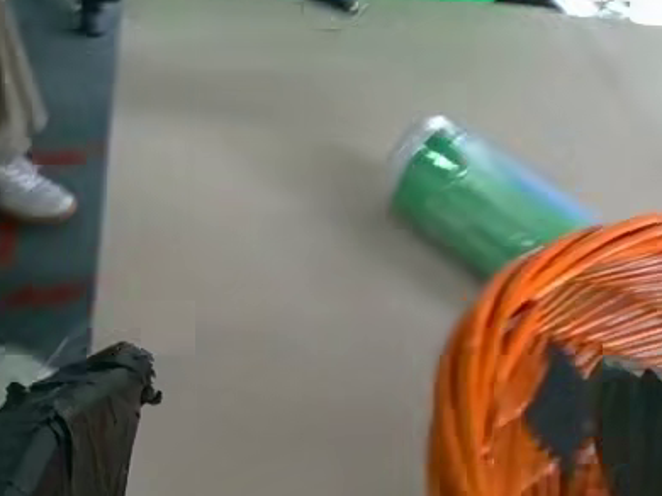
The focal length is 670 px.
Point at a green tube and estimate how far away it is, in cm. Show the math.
Position in the image: (476, 201)
Endpoints: (450, 249), (512, 160)
Size in the image = sqrt((512 - 450)**2 + (249 - 160)**2) = 108 px
Real size ~ 5.3 cm
Depth = focal length * real size / size in the image = 670 * 5.3 / 108 = 32.9 cm
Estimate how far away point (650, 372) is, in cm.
8.7
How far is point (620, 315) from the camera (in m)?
0.25
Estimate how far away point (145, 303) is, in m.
0.29
